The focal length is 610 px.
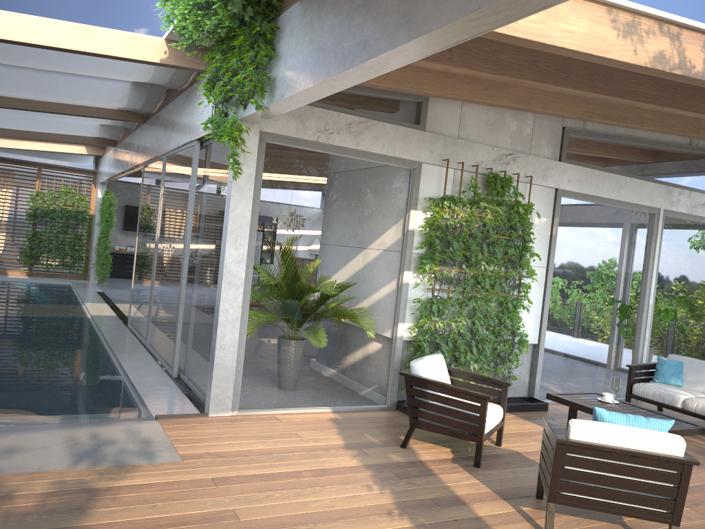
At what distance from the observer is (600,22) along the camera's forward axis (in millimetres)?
4430

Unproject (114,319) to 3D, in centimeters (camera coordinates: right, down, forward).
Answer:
(-419, 98, 1076)

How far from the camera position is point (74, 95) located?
348 inches

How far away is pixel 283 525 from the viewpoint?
3.59 metres

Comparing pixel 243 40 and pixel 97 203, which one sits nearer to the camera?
pixel 243 40

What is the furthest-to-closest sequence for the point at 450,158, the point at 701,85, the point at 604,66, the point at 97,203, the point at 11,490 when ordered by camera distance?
the point at 97,203
the point at 450,158
the point at 604,66
the point at 701,85
the point at 11,490

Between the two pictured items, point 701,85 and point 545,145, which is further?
point 545,145

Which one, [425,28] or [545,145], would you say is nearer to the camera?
[425,28]

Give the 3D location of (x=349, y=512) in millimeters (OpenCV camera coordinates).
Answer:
(-20, 1569, 3870)

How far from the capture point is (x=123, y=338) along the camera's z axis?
9.10m

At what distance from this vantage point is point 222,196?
20.0 feet

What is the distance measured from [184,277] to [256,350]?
1672 millimetres

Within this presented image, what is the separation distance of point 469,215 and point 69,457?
14.5 ft

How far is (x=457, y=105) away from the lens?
6659 mm

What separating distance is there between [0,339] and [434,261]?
6.09 metres

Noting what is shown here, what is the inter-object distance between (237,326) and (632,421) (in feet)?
11.1

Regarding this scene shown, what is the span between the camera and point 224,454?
4644 mm

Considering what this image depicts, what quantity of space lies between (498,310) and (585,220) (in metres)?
1.79

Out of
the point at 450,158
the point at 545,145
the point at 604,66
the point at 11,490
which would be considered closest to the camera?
the point at 11,490

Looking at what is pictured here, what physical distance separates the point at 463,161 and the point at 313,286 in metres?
2.19

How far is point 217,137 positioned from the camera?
5.42 m

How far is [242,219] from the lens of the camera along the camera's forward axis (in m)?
5.59

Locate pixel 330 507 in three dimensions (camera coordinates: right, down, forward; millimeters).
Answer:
(-143, 1555, 3902)
